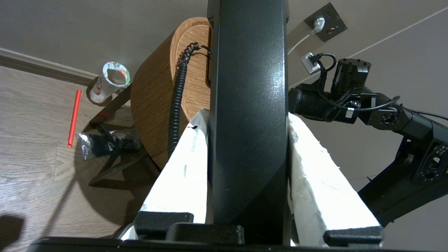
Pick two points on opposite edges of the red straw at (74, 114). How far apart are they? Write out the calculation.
Actual size: about 22.7 cm
Opposite edges: (69, 147), (79, 89)
Size in the image = sqrt((79 - 69)^2 + (147 - 89)^2) = 59 px
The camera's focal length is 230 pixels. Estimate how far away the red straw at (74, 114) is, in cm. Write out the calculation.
Distance from the camera = focal length * actual size / size in the image = 230 * 22.7 / 59 = 88.5 cm
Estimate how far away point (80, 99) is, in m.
0.866
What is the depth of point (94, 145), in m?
0.843
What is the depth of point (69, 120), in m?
0.817
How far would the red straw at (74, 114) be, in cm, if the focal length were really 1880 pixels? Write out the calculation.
Distance from the camera = focal length * actual size / size in the image = 1880 * 22.7 / 59 = 723.3 cm
